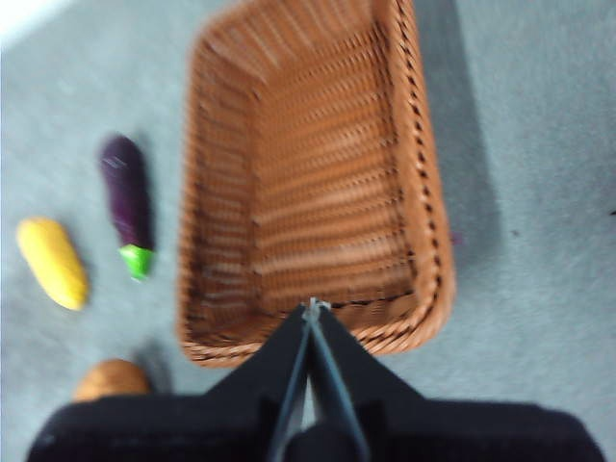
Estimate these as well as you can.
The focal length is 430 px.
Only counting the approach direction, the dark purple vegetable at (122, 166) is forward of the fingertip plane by 322mm.
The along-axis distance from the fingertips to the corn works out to 311mm.
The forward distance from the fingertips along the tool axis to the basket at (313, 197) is 213mm.
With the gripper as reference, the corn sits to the left.
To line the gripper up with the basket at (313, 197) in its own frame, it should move 1mm left and 28mm down.
